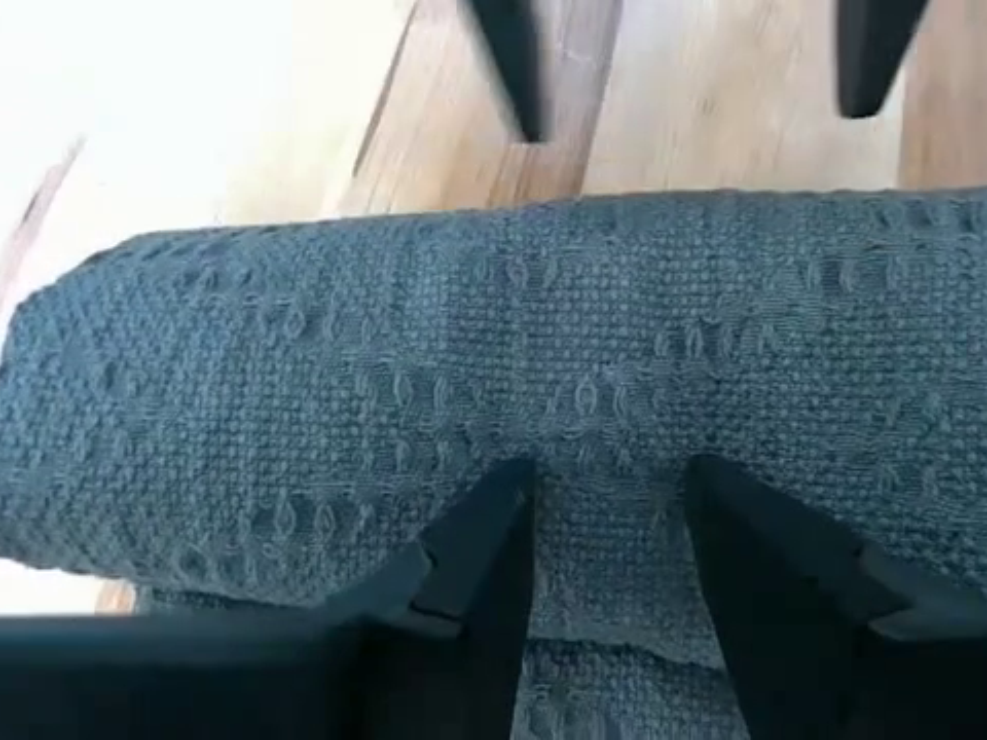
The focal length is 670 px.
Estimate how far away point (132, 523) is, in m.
0.121
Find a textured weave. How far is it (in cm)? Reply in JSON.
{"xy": [932, 350], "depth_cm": 10.3}
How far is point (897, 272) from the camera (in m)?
0.108
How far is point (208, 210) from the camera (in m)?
0.176
